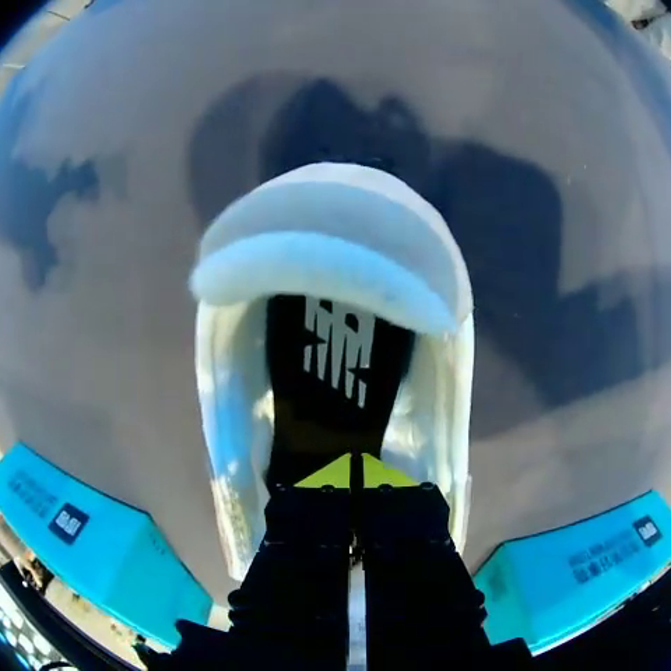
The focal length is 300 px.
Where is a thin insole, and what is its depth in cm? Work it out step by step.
Pixel: (312, 406)
Endpoints: (273, 391), (397, 391)
Span in the image = 397 − 273 = 124 px
Actual span ≈ 5.6 cm
Distance from the camera = focal length × actual span / span in the image = 300 × 5.6 / 124 = 13.5 cm
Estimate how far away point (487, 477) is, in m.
0.207
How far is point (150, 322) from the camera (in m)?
0.160
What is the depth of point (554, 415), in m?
0.188
